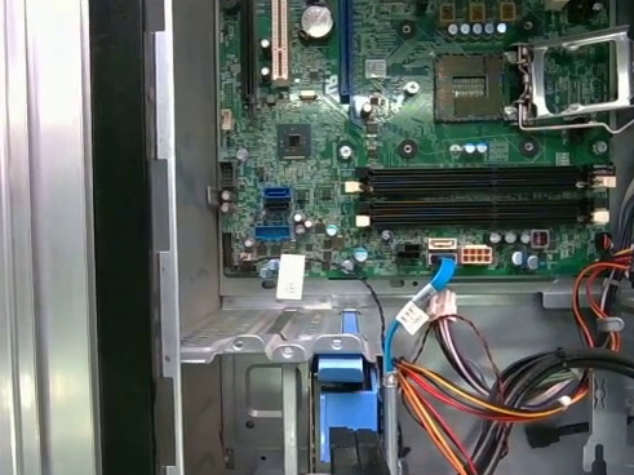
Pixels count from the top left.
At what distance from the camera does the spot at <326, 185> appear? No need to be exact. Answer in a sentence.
The camera sees the spot at <326, 185> at a depth of 33 cm.

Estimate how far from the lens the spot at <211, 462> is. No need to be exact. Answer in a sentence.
The range from the camera to the spot at <211, 462> is 30 cm.

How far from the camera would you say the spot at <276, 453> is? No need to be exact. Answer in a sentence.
From where the picture was taken, the spot at <276, 453> is about 34 cm away.

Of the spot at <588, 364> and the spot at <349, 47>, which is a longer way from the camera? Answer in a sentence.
Of the spot at <588, 364> and the spot at <349, 47>, the camera is farther from the spot at <349, 47>.

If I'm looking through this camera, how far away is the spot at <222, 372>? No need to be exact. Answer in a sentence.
Along the camera's viewing axis, the spot at <222, 372> is 34 cm out.

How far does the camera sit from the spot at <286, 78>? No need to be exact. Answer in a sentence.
The estimated depth of the spot at <286, 78> from the camera is 31 cm.

